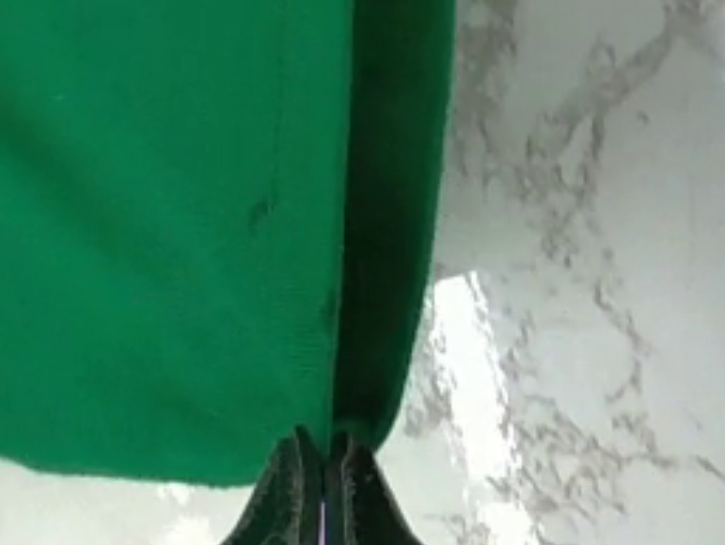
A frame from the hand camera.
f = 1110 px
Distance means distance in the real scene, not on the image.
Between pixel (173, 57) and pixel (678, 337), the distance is 5 inches.
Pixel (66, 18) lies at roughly 9 inches from the camera.
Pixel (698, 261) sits 8 inches from the camera.
